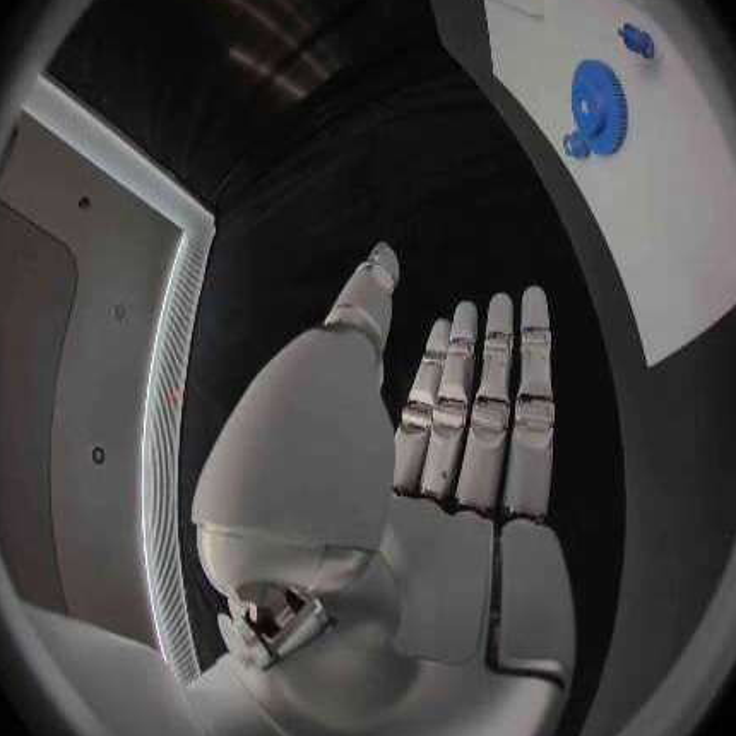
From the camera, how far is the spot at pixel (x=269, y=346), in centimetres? 89.0 centimetres, roughly.
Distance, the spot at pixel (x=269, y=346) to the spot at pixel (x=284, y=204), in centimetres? 65.8 centimetres or so.
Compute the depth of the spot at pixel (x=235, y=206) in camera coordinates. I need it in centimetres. Close to 140.3 centimetres.
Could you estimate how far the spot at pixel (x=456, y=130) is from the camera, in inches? 27.8 inches from the camera.
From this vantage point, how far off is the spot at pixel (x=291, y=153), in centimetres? It's about 120.2 centimetres away.
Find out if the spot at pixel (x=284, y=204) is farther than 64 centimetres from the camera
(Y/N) Y
